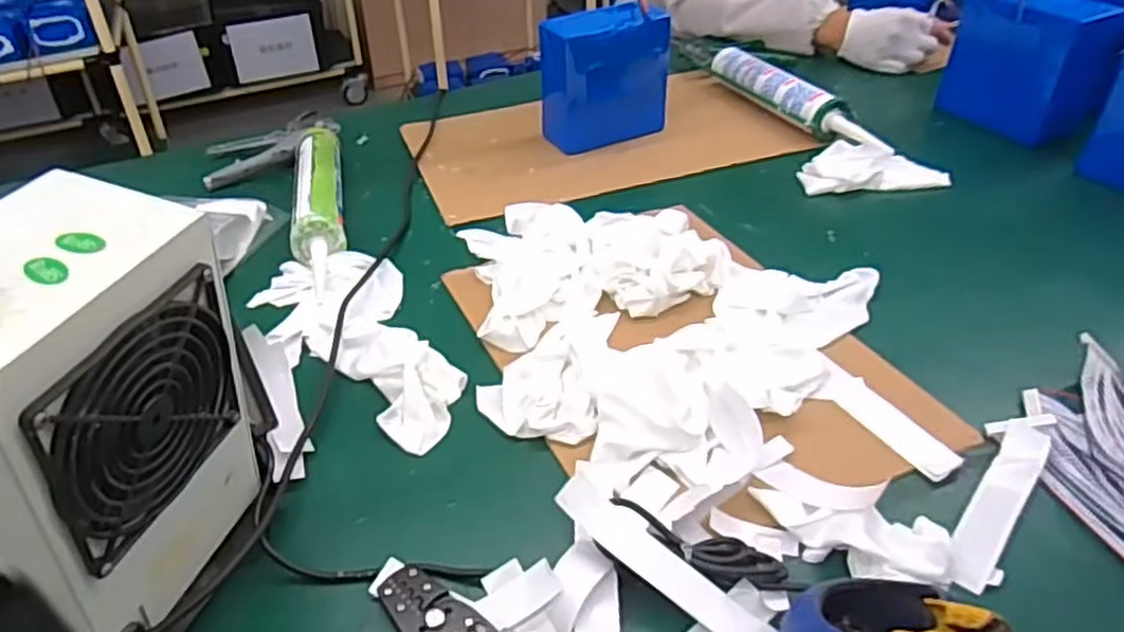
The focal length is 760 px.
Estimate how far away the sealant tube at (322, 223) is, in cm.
82.7
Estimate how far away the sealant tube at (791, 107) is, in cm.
93.9
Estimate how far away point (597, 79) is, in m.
0.876
